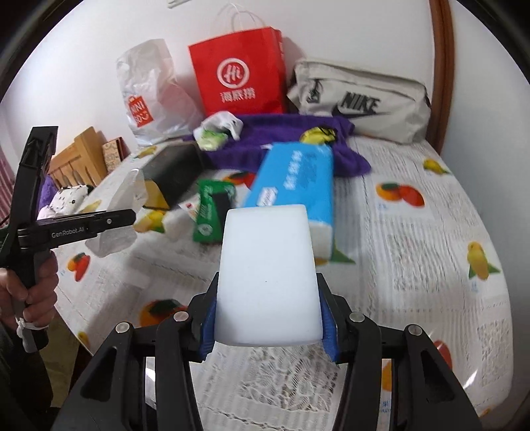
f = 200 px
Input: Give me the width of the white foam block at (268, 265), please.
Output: Around 5.0 centimetres
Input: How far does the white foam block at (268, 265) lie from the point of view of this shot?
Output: Around 10.6 centimetres
